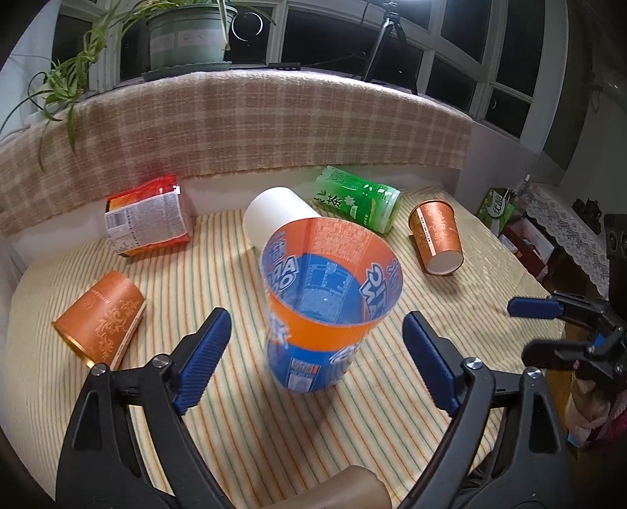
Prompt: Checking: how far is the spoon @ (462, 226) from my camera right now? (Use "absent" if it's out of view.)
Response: absent

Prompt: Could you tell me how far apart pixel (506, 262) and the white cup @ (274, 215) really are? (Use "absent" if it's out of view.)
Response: ~42.5 cm

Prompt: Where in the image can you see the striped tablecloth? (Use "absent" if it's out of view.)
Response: (243, 423)

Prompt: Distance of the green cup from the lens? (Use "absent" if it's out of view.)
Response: ~31.1 cm

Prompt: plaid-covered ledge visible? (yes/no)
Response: yes

